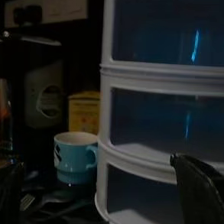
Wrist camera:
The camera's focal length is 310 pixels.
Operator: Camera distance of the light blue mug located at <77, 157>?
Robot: About 53.5 centimetres.
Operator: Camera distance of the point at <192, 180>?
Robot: About 9.7 centimetres.
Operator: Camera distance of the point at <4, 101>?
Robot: About 57.8 centimetres.
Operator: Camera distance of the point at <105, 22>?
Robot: About 41.2 centimetres.
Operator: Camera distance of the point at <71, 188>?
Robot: About 53.3 centimetres.
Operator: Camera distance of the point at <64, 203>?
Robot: About 48.2 centimetres.
